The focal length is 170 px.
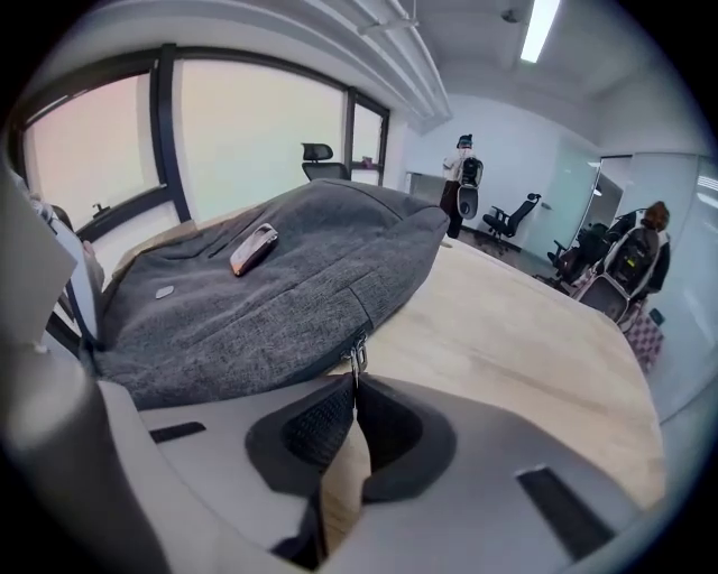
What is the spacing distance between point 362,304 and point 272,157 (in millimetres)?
1502

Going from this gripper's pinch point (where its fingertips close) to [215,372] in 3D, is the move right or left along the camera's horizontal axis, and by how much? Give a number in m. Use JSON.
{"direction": "left", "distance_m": 0.091}

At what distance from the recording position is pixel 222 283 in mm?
160

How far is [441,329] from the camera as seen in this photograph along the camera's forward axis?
0.572 ft

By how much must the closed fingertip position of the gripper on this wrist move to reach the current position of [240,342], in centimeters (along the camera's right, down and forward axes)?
(-8.0, -1.6, 0.0)

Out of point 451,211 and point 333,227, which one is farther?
point 451,211

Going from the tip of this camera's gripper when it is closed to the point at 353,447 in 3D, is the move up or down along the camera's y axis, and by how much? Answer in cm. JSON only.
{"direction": "down", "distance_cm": 7.1}

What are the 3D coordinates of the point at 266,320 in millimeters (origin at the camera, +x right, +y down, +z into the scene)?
(-71, 22, 119)

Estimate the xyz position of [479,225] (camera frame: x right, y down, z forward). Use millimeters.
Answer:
(2191, -1201, 2592)

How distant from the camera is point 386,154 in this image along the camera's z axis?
2078 millimetres

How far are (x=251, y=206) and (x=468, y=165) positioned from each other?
2350 millimetres

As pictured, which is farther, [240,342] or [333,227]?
[333,227]

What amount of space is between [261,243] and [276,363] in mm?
142

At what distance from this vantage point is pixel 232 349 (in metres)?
0.103

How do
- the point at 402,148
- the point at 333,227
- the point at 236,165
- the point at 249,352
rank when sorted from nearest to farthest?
the point at 249,352
the point at 333,227
the point at 236,165
the point at 402,148

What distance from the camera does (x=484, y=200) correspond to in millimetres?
2321

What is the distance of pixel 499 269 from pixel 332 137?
192.6cm

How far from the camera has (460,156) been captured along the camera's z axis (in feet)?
5.202

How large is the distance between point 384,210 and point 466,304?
0.164 metres

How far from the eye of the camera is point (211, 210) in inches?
32.92

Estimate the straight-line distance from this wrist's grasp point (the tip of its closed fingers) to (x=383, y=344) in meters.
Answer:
0.059

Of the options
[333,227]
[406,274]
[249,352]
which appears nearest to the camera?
[249,352]

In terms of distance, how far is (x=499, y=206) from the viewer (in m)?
2.230

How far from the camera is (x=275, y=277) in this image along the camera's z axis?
0.154 m

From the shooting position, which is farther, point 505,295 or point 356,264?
point 505,295

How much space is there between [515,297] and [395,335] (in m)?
0.237

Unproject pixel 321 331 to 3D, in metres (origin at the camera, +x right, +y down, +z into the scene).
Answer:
(-0.027, 0.029, 0.119)
